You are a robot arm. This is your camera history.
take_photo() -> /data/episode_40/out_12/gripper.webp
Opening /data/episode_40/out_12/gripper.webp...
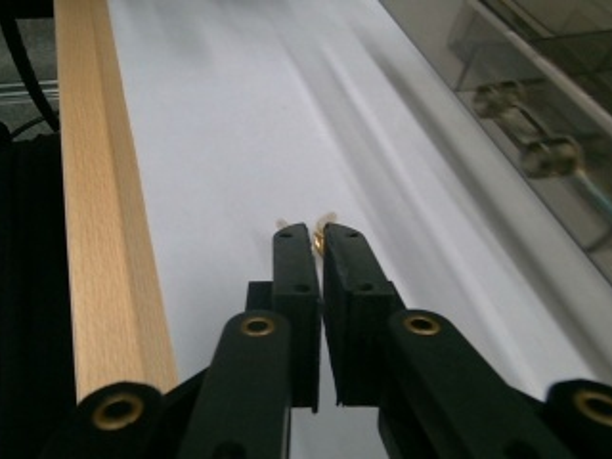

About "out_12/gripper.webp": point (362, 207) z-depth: 16.0 centimeters
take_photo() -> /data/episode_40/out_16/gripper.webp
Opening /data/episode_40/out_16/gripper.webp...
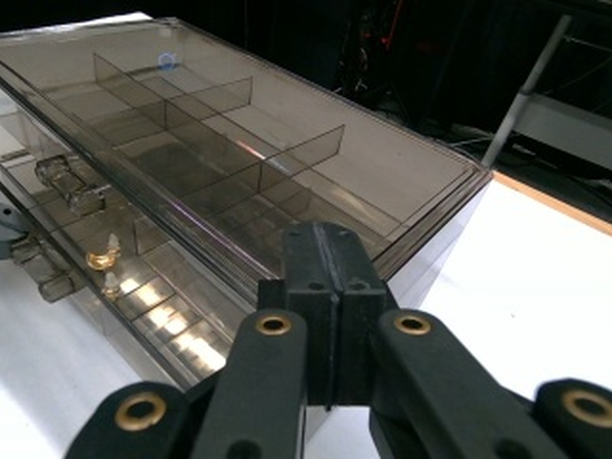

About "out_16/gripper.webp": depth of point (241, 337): 6.6 centimeters
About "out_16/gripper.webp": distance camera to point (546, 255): 32.4 centimeters
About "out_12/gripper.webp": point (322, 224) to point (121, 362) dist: 8.1 centimeters
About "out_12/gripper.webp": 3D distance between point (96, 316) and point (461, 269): 12.8 centimeters
